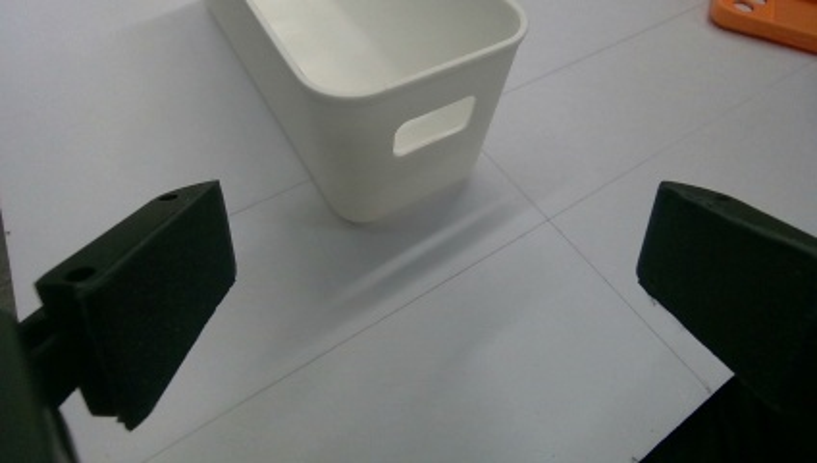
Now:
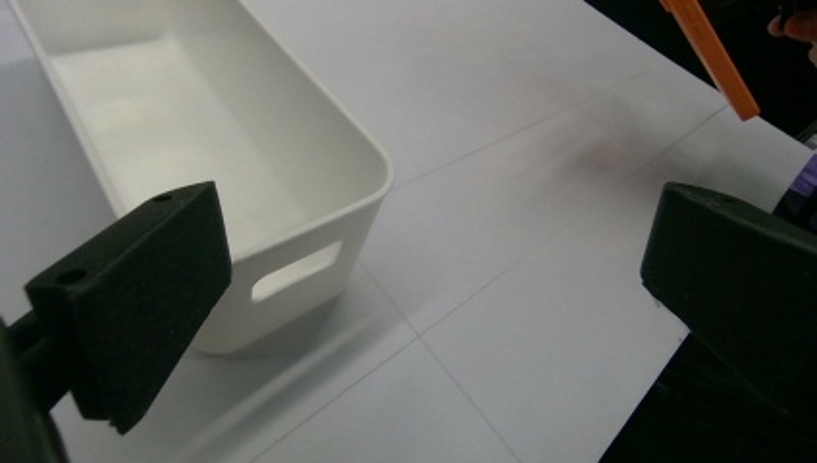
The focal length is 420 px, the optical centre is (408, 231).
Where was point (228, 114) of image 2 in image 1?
[355, 24]
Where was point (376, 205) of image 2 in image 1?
[512, 52]
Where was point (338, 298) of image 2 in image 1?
[465, 182]
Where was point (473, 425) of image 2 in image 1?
[608, 305]
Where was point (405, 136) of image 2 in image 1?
[529, 34]
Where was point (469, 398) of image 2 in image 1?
[603, 280]
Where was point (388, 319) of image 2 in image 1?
[516, 203]
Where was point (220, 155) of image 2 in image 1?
[350, 60]
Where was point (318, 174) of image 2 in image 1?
[445, 57]
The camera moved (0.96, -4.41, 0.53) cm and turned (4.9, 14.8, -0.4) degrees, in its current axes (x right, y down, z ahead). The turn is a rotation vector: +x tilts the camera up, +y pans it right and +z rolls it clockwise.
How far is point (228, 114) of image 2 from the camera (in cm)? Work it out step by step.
In image 1: (355, 24)
Lens distortion: small
With the camera's turn undone = (355, 24) rotated by (-4.9, -14.8, 0.4) degrees = (244, 54)
Shift in y = 54 - 114 = -60 px
Pixels from centre = 54 - 231 = -177 px
Depth = (focal length · move down - pixels from centre · move ahead) / shift = (420 · (-4.41) - (-177) · 0.53) / (-60) = (-1852.2 - (-93.81)) / (-60) = -1758.39 / (-60) = 29.3 cm
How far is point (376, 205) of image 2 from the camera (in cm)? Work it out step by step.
In image 1: (512, 52)
Lens distortion: small
With the camera's turn undone = (512, 52) rotated by (-4.9, -14.8, 0.4) degrees = (401, 98)
Shift in y = 98 - 205 = -107 px
Pixels from centre = 98 - 231 = -133 px
Depth = (focal length · move down - pixels from centre · move ahead) / shift = (420 · (-4.41) - (-133) · 0.53) / (-107) = (-1852.2 - (-70.49)) / (-107) = -1781.71 / (-107) = 16.7 cm
